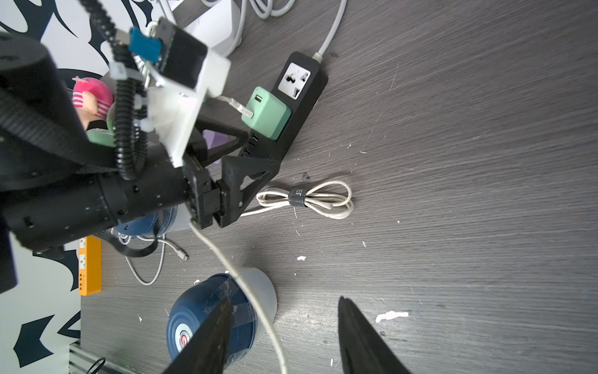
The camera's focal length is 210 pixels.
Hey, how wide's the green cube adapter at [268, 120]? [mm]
Looks like 48 mm.

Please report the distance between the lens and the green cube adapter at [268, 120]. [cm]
Roughly 23.3 cm.

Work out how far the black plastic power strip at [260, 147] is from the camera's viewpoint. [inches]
10.4 in from the camera.

